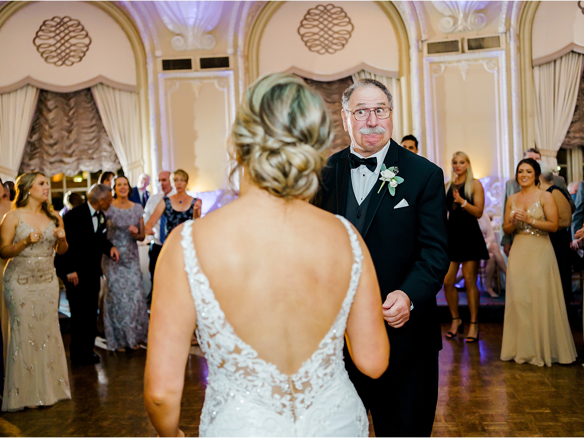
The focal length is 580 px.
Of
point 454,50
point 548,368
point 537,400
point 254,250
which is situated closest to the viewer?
point 254,250

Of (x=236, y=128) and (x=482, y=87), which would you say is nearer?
(x=236, y=128)

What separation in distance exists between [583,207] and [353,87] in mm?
3521

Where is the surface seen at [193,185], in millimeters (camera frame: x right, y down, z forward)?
(-1410, -484, 8410)

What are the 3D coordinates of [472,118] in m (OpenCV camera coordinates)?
(2.50, -1.40, 8.08)

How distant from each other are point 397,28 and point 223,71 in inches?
101

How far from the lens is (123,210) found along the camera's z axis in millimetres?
5431

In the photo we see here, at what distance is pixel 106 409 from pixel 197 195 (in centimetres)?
484

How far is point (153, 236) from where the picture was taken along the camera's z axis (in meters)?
5.87

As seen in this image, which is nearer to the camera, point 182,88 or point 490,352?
point 490,352

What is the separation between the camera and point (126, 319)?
18.0 ft

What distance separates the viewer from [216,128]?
8.42 meters

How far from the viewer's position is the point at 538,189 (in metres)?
4.73

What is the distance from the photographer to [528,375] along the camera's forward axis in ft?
13.9

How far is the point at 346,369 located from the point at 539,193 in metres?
3.21

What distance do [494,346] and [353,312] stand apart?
4234 millimetres

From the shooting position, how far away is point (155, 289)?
1.24 meters

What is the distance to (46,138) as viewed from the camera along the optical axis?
8.74 meters

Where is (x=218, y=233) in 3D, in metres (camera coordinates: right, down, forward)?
(-0.15, 0.03, 1.21)

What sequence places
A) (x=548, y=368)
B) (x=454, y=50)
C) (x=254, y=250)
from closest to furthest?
(x=254, y=250) → (x=548, y=368) → (x=454, y=50)

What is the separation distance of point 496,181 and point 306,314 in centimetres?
734

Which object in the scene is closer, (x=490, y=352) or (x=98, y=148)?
(x=490, y=352)

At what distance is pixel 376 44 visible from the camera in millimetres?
8477
